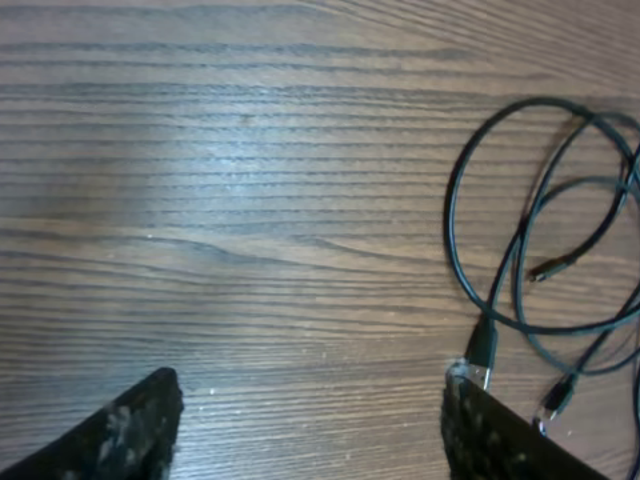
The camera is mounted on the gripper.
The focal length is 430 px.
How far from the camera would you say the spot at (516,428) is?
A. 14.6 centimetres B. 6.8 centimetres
B
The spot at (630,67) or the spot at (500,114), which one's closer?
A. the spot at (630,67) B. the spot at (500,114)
B
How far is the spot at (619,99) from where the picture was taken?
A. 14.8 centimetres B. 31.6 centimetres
B
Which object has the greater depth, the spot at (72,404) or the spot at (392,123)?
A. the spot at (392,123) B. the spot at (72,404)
A
